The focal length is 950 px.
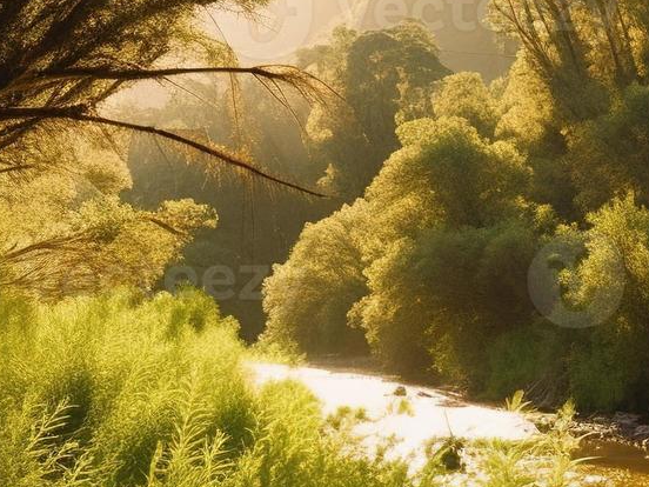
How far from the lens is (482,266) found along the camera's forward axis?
30.8 m

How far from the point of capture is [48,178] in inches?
504

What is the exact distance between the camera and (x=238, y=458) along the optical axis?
810 centimetres

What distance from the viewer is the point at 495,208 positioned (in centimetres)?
3434

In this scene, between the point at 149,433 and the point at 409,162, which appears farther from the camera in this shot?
the point at 409,162

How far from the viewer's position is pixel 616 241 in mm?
21875

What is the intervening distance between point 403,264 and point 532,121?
1105cm

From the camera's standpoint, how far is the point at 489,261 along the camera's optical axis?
30551 mm

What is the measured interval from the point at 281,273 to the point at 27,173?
33411mm

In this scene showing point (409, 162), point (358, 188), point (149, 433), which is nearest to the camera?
point (149, 433)

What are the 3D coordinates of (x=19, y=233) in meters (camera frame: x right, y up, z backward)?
(-4.03, 0.08, -14.20)

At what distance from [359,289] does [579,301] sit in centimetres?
2187

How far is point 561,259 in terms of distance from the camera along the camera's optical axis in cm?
2708

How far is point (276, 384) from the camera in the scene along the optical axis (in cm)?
1097

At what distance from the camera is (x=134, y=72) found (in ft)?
26.7

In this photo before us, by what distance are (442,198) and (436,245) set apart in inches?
129

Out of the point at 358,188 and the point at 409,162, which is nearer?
the point at 409,162

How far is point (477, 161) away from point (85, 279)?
76.1ft

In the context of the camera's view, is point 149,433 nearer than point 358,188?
Yes

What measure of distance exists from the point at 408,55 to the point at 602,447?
55.8 meters

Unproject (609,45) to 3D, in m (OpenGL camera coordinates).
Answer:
(11.90, 8.21, -38.60)

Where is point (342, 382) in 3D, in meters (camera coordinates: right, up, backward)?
(0.80, -4.90, -33.46)

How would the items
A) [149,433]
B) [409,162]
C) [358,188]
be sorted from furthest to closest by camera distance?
1. [358,188]
2. [409,162]
3. [149,433]
